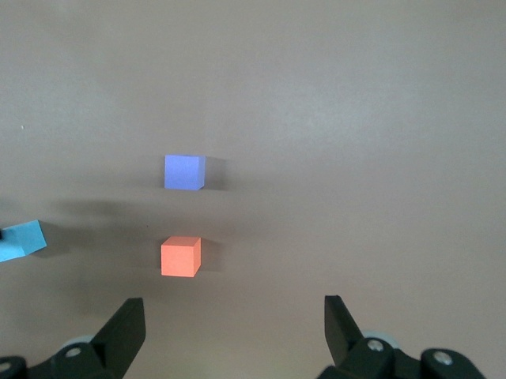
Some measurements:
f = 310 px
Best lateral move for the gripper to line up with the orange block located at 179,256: left.
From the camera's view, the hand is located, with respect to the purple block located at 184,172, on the right.
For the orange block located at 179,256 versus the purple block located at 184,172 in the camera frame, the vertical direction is down.
